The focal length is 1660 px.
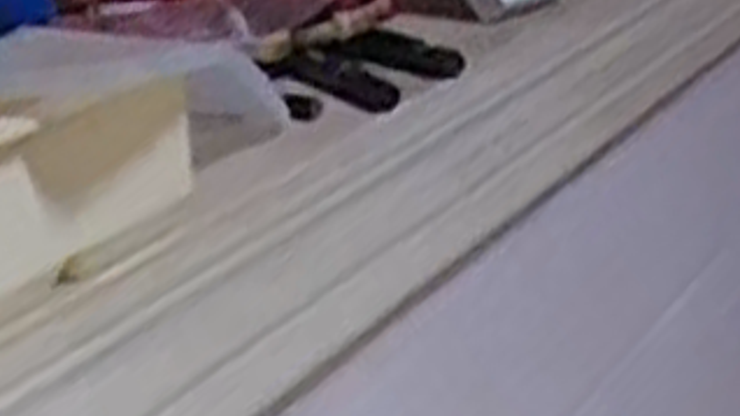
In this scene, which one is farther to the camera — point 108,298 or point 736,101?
point 736,101

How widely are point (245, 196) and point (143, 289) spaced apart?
5.3 centimetres

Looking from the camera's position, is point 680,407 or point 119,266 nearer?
point 119,266

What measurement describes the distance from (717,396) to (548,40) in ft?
2.91

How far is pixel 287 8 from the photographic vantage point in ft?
1.84

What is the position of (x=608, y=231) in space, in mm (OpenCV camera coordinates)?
(203, 20, 1413)

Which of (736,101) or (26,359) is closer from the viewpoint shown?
(26,359)

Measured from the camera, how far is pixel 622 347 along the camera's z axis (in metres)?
1.46

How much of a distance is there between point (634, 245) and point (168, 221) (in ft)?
3.40

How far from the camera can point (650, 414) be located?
1.48 m

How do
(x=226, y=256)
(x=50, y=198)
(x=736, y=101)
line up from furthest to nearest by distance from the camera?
(x=736, y=101) > (x=226, y=256) > (x=50, y=198)

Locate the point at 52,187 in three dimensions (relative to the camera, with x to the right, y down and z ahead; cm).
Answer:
(-7.2, -0.5, 37.6)

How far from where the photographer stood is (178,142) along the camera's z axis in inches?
16.57

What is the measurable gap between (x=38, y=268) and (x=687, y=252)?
44.29 inches

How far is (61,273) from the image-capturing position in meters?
0.39

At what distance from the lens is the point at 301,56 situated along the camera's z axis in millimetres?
567

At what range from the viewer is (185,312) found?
0.45m

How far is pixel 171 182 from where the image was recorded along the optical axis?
42.1 centimetres

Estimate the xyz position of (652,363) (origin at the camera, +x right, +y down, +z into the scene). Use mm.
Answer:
(252, 139, 1478)

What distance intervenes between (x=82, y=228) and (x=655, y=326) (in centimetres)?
112.0

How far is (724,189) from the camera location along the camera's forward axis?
1445mm

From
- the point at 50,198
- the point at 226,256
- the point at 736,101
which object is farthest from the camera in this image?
the point at 736,101
